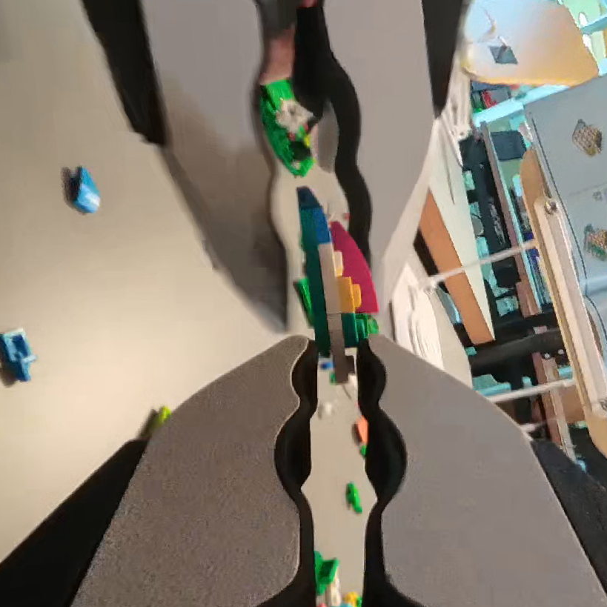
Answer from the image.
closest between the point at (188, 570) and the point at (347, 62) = The point at (188, 570)
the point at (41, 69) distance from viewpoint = 0.240 m
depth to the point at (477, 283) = 0.908 m
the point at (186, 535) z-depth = 0.075 m
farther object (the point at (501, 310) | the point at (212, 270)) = The point at (501, 310)
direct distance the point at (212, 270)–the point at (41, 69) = 0.106 m
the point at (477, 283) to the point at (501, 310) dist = 2.429 m
